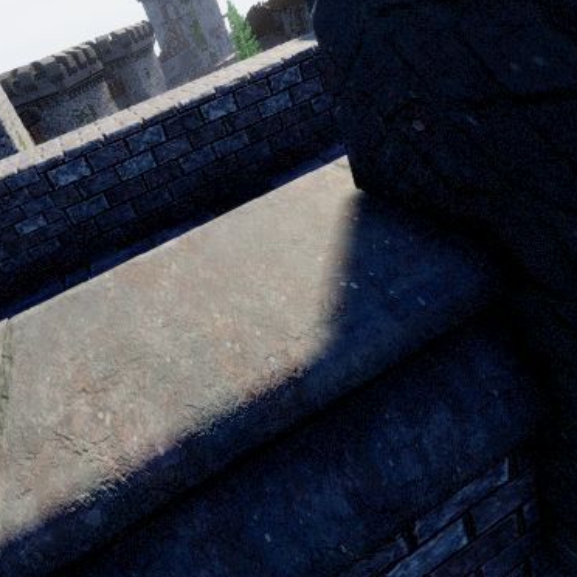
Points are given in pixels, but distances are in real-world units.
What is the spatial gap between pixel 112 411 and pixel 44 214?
12.6 ft

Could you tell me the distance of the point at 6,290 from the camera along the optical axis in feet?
14.8

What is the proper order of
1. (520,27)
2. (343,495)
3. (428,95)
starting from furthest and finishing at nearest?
(343,495), (428,95), (520,27)

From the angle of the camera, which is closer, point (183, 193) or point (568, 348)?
point (568, 348)

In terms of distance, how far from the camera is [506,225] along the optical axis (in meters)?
1.15

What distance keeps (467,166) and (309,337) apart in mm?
545

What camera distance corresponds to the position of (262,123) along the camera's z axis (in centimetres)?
491

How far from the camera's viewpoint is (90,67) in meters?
51.4

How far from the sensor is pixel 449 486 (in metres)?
1.29

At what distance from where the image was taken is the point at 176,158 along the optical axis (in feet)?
15.4

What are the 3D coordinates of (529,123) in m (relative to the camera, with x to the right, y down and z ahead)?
(0.46, -0.32, 0.95)

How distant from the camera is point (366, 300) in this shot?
1218 mm

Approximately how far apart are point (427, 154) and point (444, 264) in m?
0.29

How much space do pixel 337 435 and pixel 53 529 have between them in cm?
64

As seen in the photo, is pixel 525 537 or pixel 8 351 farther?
pixel 525 537

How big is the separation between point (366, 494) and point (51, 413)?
0.78 m

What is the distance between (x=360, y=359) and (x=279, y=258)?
0.47 metres

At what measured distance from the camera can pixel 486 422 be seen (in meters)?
1.32

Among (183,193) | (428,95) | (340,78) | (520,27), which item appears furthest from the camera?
(183,193)

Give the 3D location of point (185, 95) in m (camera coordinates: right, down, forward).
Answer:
(-1.02, -1.92, 4.69)

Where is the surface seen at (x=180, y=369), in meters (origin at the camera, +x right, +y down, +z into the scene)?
(-0.26, 0.19, 1.21)

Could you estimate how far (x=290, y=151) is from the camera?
517 centimetres

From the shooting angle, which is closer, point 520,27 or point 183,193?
point 520,27
